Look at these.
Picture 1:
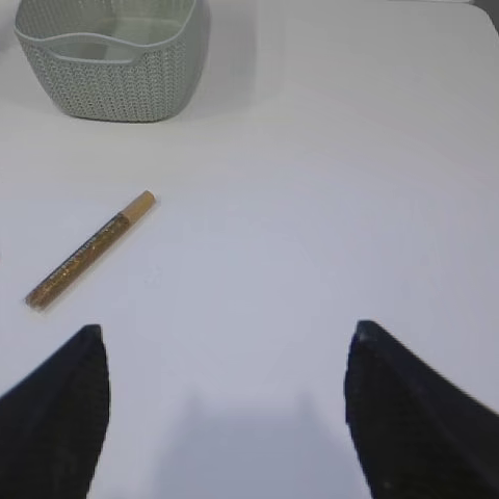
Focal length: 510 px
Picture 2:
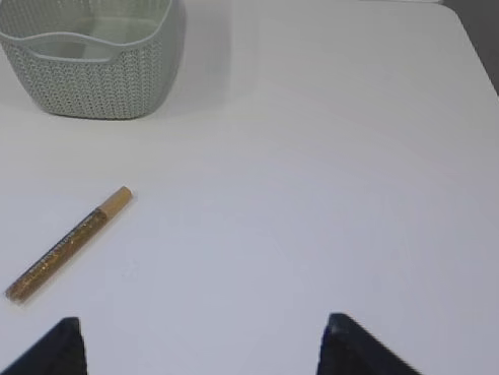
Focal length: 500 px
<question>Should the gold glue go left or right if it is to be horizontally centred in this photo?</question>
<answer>right</answer>
